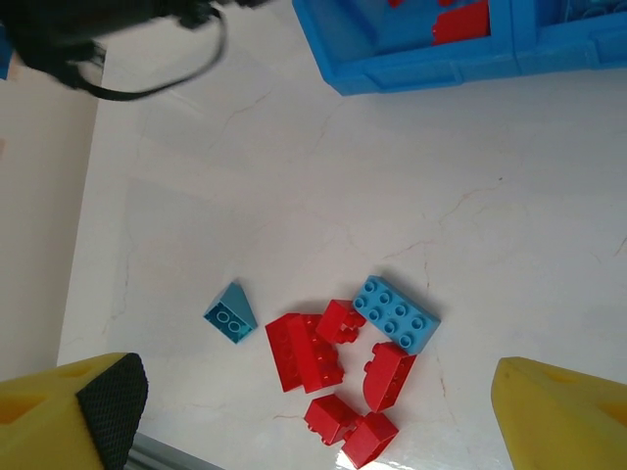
Would telling the robot to swing its gripper leftward in the camera frame send it toward it or away from it, with respect to the light blue brick at (396, 313)?

away from it

If the light blue brick at (396, 313) started tipping sideways toward the small blue sloped brick at (230, 313), which side of the light blue brick at (396, 313), right or left as the camera sees it, would need a brace?

left

